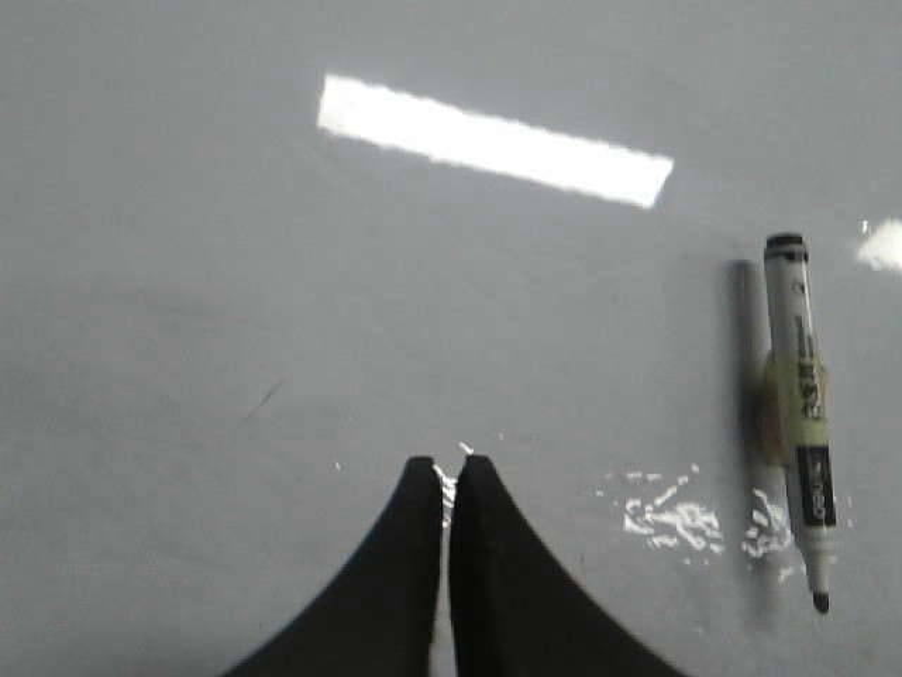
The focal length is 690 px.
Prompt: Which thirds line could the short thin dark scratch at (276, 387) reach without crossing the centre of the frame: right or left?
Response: left

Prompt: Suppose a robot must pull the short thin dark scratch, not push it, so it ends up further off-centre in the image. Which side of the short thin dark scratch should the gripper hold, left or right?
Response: left

